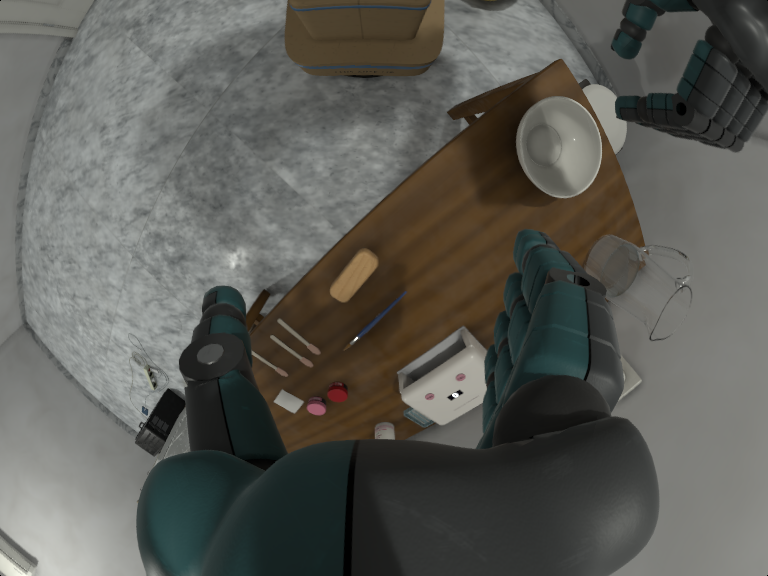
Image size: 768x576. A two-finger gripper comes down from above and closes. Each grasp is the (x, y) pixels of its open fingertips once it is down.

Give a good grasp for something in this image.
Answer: [[323, 386], [352, 390]]

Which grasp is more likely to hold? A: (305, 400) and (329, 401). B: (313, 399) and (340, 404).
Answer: A

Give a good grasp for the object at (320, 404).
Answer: [[304, 399], [330, 405]]

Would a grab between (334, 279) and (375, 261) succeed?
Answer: No

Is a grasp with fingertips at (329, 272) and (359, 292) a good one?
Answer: Yes

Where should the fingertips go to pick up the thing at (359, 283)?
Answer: [[339, 261], [368, 281]]

